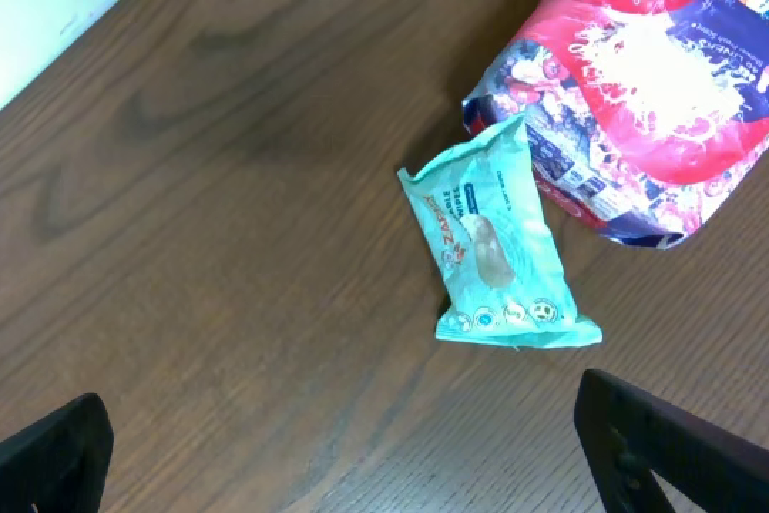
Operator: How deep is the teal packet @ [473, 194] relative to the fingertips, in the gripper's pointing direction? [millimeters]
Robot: About 170 millimeters
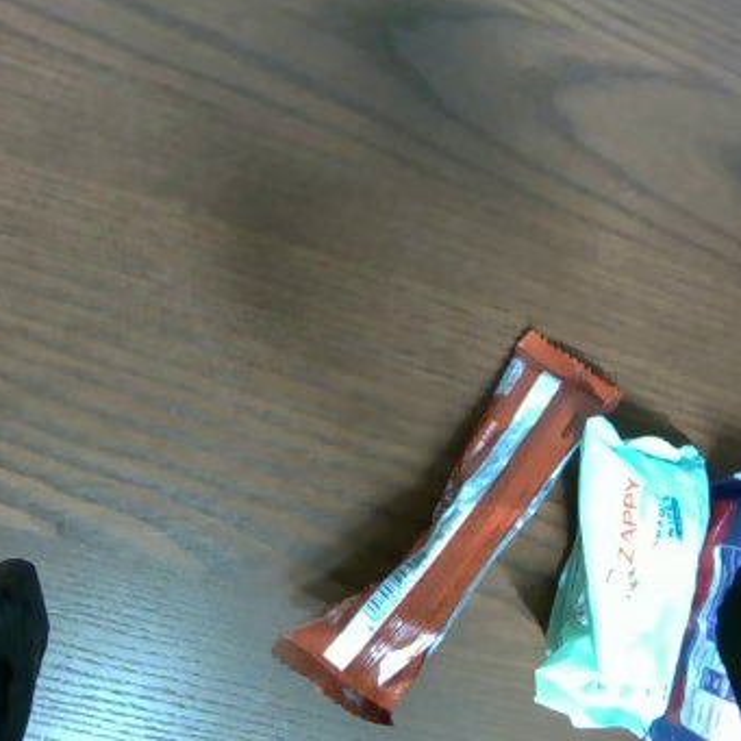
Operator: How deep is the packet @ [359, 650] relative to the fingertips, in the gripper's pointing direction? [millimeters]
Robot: About 110 millimeters
